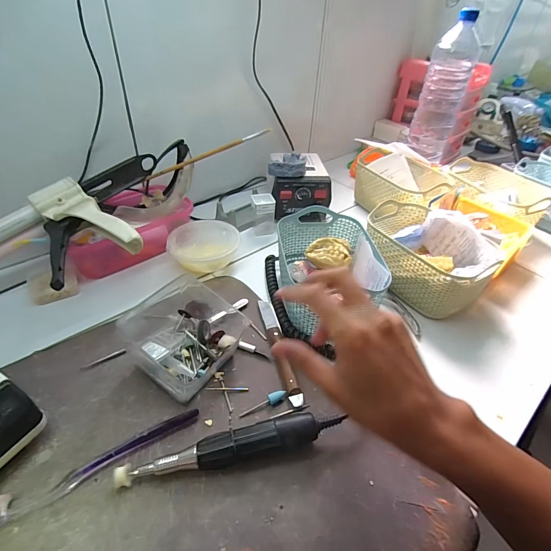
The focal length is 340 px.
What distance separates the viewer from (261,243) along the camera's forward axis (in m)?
0.58

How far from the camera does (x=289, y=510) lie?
0.28 metres

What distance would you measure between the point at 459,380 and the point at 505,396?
0.05 m

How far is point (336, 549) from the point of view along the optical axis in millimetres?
260

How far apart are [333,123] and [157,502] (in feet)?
3.12

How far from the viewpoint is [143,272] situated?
497 millimetres

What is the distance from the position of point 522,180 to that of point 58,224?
761 millimetres

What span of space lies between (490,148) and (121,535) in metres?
1.12

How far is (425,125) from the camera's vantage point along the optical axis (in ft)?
2.37

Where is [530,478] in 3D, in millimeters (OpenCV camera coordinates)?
(180, 144, 243)

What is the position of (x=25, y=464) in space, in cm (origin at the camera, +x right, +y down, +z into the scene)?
(-21.3, 16.1, 29.3)

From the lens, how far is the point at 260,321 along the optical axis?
429mm

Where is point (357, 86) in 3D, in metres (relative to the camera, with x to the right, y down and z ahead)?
(0.215, -0.497, 0.904)

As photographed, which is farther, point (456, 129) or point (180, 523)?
point (456, 129)

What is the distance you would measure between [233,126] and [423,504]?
727mm

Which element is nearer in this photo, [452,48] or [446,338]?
[446,338]

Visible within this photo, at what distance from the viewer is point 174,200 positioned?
0.50 metres

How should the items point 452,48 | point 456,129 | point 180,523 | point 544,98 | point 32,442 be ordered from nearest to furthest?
point 180,523, point 32,442, point 452,48, point 456,129, point 544,98

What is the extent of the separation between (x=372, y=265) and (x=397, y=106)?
645 mm

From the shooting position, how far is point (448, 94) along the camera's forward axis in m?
0.68

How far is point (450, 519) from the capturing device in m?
0.28

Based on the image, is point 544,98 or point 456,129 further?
point 544,98

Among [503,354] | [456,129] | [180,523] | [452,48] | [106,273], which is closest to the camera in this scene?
[180,523]
